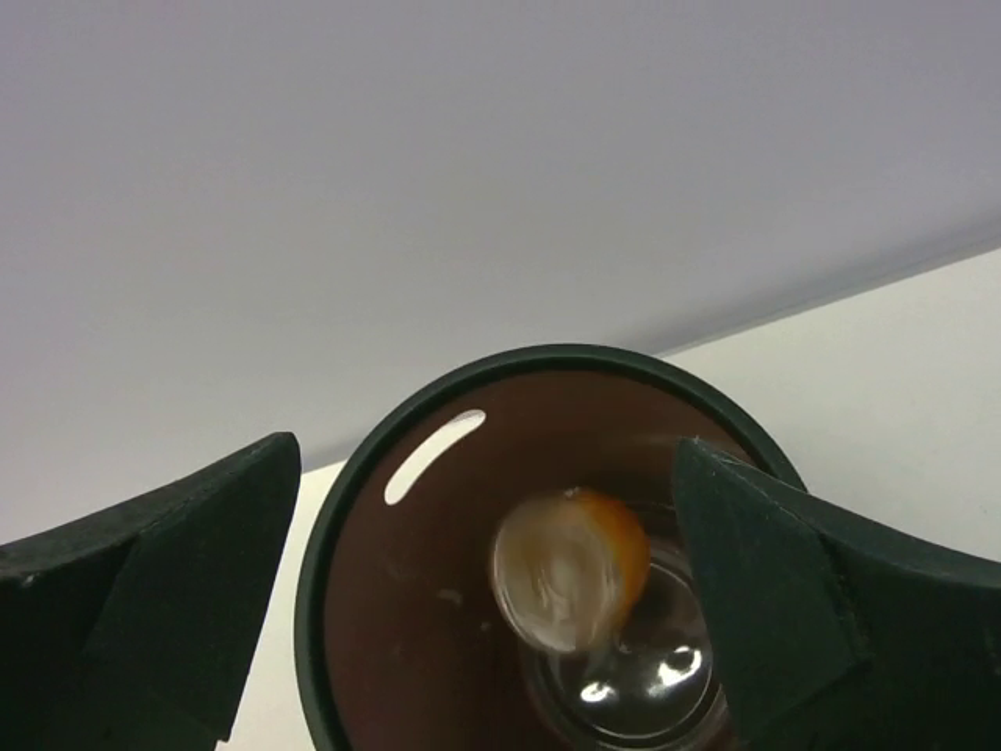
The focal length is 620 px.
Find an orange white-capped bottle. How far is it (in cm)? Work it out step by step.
Location: (571, 551)
Edge pixels: (569, 492), (569, 653)
Apparent size = 653 - 492 = 161 px
Real size ≈ 6.6 cm
Distance = focal length · real size / apparent size = 620 · 6.6 / 161 = 25.4 cm
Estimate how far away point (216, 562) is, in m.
0.105
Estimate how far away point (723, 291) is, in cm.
48.2
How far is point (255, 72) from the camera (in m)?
0.269
